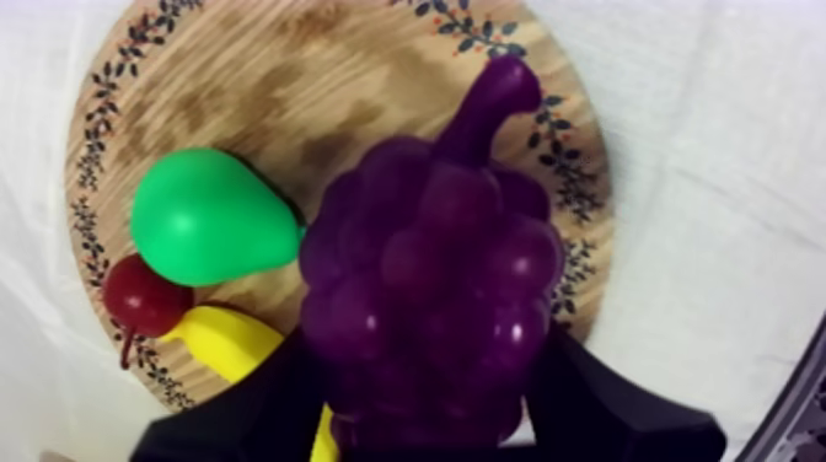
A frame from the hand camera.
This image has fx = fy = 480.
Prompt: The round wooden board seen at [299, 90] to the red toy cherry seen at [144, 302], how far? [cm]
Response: 14.0 centimeters

